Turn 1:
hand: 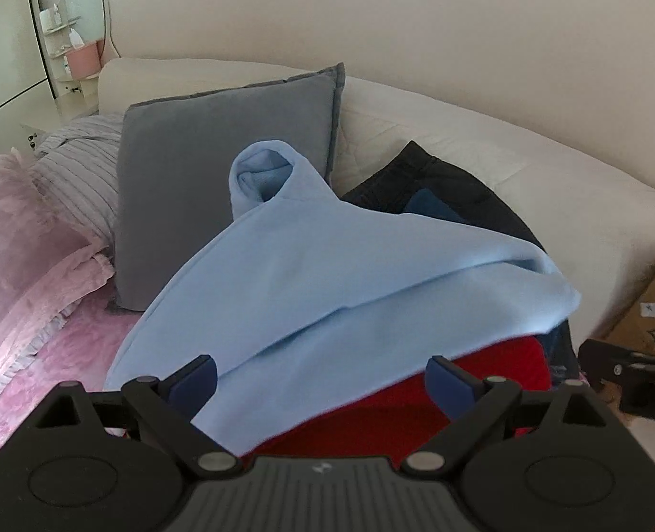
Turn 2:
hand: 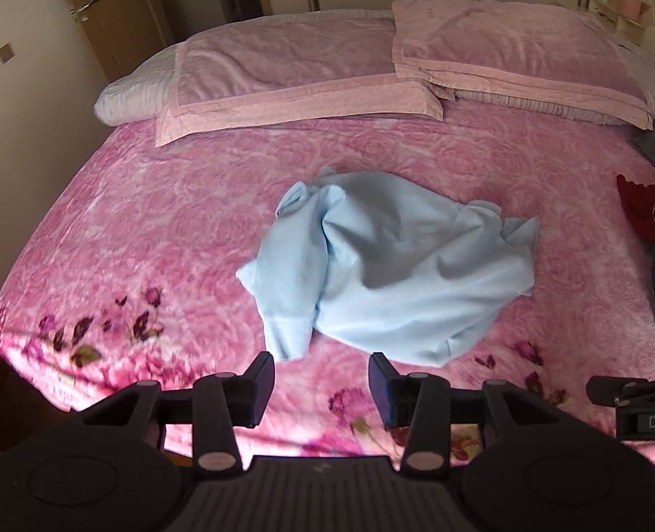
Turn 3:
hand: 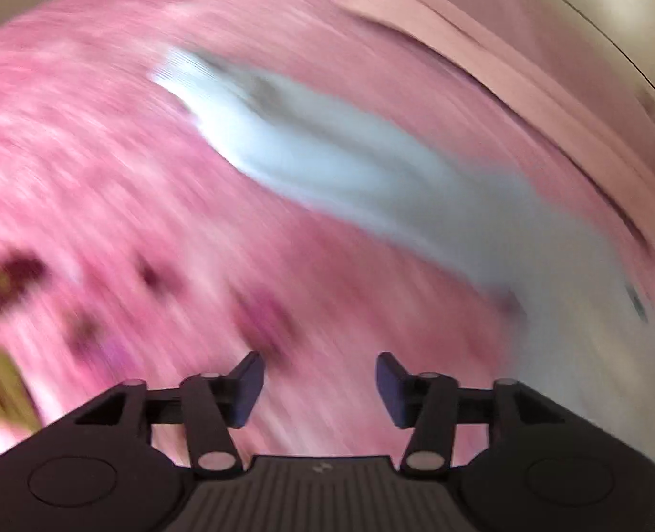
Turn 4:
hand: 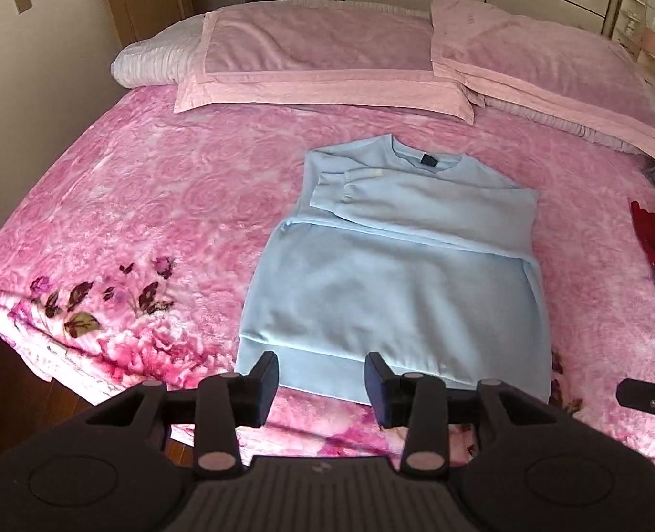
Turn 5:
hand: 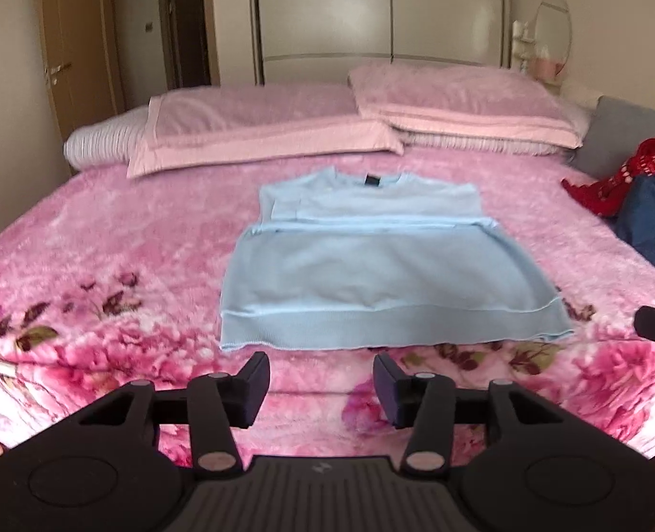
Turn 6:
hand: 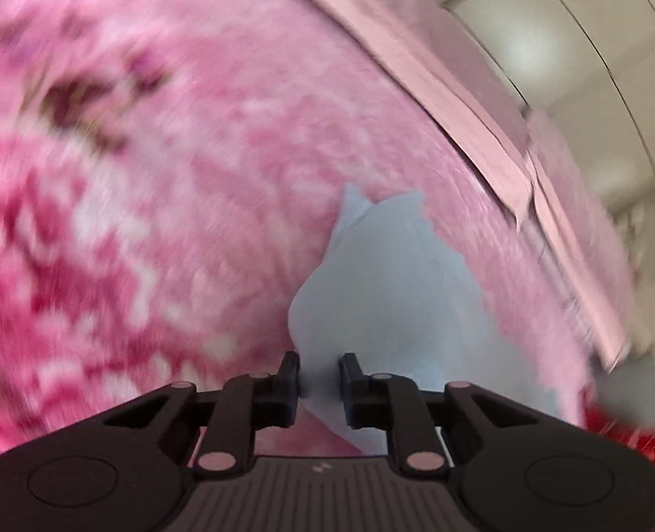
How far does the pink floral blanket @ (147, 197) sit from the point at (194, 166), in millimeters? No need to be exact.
41 millimetres
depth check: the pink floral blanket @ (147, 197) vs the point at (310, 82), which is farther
the point at (310, 82)
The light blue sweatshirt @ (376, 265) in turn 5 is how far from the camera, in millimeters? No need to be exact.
485 millimetres
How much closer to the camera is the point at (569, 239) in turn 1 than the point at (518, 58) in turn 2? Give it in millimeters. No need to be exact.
245 millimetres
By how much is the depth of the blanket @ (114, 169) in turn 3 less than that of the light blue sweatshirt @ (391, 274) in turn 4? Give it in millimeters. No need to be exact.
322 millimetres
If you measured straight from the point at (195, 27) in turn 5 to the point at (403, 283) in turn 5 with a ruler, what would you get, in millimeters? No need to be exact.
3758 millimetres
